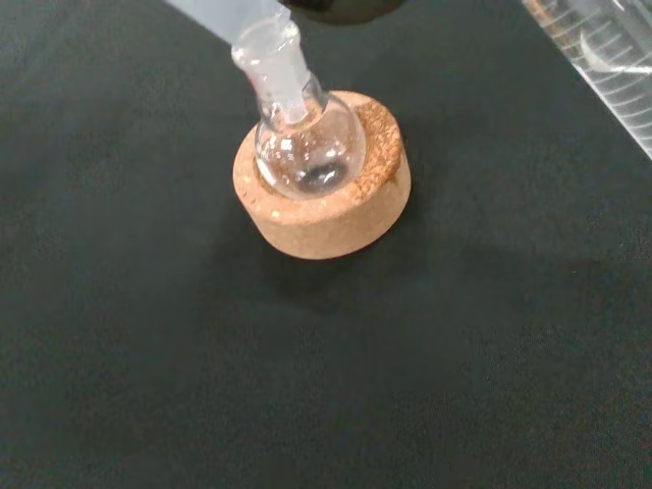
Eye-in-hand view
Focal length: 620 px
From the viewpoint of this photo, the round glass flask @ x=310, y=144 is 26.0 cm away.
